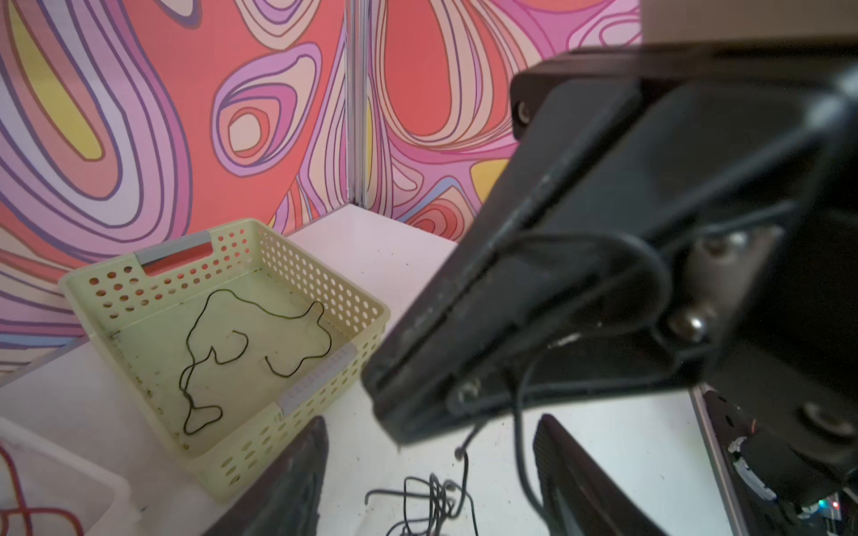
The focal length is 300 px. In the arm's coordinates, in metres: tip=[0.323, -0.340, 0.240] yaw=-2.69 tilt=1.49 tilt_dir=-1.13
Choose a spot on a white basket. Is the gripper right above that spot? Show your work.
White basket: pixel (103, 490)
Where the gripper would land: (429, 436)
Gap right in the image ≈ -0.191 m
Gap up in the image ≈ 0.042 m (measured parallel to the ground, though from here the point appears below the landing spot)
Image right, in the arm's axes = (cos(yaw), sin(yaw)) = (cos(-2.69), sin(-2.69)) = (-0.900, -0.436)
Image up, in the arm's axes = (-sin(yaw), cos(yaw)) = (0.436, -0.900)
Move = gap right × image right + gap up × image up = -0.191 × (-0.900, -0.436) + 0.042 × (0.436, -0.900) = (0.190, 0.045) m
New position = tip + move = (0.323, -0.340) + (0.190, 0.045) = (0.513, -0.295) m
Distance to move = √(0.190² + 0.045²) = 0.195 m
Lined up (within 0.02 m)? 0.195 ≥ 0.02, so no
